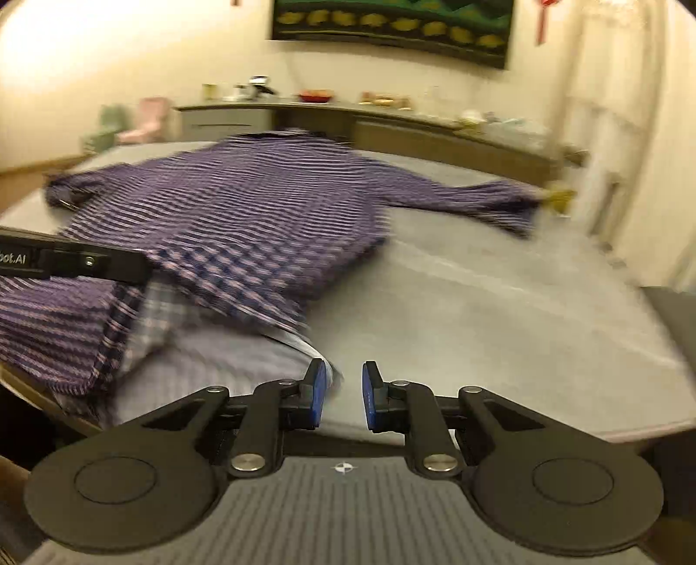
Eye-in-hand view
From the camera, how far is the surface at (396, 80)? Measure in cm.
Approximately 175.4 centimeters
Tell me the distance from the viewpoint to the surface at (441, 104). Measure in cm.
Approximately 180.7 centimeters
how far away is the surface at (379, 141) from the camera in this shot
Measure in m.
Approximately 1.702 meters
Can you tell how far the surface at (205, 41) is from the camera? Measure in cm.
Approximately 163.0 centimeters
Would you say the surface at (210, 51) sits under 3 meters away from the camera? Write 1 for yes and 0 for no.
1
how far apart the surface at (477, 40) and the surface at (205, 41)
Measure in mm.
Approximately 1822 millimeters
